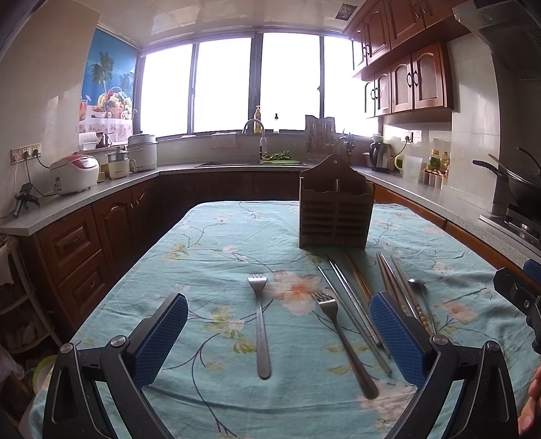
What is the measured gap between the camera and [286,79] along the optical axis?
73.85 inches

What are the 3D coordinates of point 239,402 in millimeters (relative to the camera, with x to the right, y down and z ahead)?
(-29, 159, 143)

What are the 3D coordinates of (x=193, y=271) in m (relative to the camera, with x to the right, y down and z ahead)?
(-0.129, 0.086, 0.345)

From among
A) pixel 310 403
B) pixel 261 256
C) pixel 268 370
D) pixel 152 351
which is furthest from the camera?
pixel 261 256

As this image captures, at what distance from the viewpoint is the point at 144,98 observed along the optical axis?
1.894 m

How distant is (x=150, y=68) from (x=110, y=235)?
80.72 inches

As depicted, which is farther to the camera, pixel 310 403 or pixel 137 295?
pixel 137 295

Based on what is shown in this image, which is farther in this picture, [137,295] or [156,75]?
[156,75]

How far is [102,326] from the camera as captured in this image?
0.660ft

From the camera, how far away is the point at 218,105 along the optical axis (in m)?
1.976

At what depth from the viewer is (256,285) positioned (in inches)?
11.76

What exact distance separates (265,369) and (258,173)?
4.420 feet

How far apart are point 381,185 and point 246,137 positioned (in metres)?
1.259

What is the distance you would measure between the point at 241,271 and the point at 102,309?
0.781 ft

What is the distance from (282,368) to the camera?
7.13 inches

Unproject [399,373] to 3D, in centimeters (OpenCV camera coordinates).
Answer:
(13.1, 15.7, 15.4)

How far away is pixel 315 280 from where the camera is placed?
327mm

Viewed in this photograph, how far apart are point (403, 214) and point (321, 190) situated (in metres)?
0.405

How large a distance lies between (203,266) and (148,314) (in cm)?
13.8

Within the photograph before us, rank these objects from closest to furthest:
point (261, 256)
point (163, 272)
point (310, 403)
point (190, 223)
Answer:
point (310, 403) < point (163, 272) < point (261, 256) < point (190, 223)

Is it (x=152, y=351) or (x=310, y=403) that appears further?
(x=310, y=403)

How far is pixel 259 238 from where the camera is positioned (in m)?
0.476

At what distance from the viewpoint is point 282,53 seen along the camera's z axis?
1.776m
